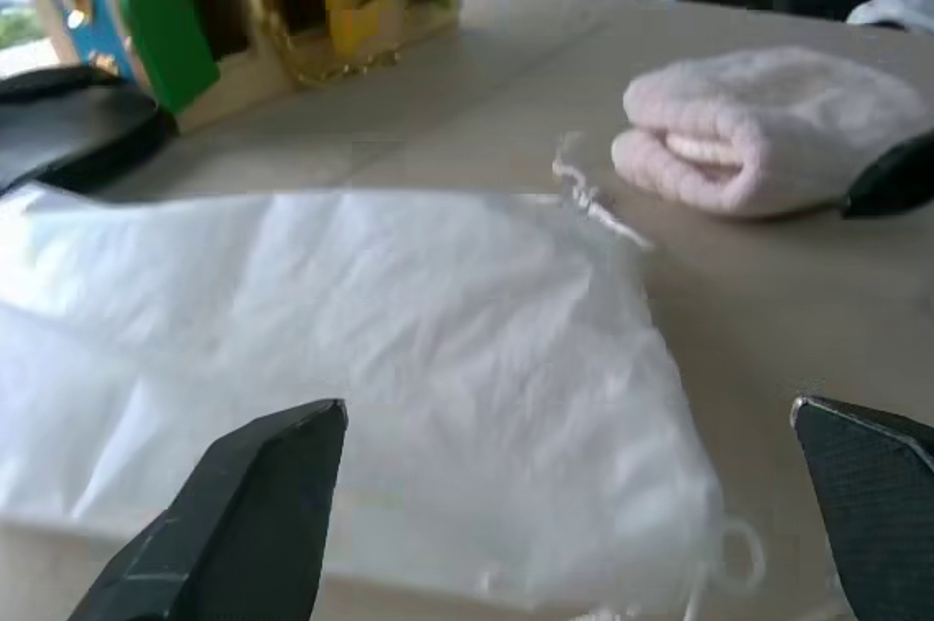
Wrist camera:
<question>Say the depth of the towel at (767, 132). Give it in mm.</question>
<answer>Around 291mm</answer>
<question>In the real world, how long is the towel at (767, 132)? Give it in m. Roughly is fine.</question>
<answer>Around 0.16m</answer>
